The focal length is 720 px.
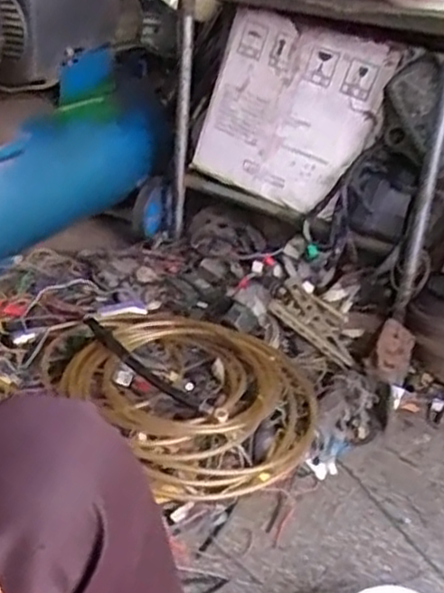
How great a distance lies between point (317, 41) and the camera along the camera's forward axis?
120.7 centimetres

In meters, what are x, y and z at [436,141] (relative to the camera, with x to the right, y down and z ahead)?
(0.321, -0.233, 1.111)

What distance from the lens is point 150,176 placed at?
1520 millimetres

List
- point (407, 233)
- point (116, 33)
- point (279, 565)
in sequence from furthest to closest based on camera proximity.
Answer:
point (116, 33) → point (407, 233) → point (279, 565)

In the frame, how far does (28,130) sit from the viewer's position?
1.215 m

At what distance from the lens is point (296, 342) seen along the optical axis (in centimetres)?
118.1

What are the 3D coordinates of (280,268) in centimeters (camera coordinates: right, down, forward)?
(10.3, -5.0, 128.7)

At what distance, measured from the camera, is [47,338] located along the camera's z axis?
3.557 feet

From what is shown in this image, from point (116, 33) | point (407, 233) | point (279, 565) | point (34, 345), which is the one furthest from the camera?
point (116, 33)

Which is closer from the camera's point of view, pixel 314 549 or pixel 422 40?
pixel 314 549

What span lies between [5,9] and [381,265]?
75.3 centimetres

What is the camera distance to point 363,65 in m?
1.193

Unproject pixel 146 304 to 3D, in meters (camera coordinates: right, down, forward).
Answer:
(-0.131, 0.014, 1.240)

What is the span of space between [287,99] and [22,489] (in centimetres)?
109.3

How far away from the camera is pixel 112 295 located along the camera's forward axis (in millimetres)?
1232

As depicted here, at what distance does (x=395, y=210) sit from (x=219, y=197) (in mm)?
377

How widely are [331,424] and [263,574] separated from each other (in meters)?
0.274

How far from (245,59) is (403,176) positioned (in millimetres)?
354

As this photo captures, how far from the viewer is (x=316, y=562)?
0.850 m

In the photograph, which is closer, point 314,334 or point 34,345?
point 34,345

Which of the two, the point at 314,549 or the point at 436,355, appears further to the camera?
the point at 436,355

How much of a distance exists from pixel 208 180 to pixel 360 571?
0.833 metres

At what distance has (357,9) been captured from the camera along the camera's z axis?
114.1 cm
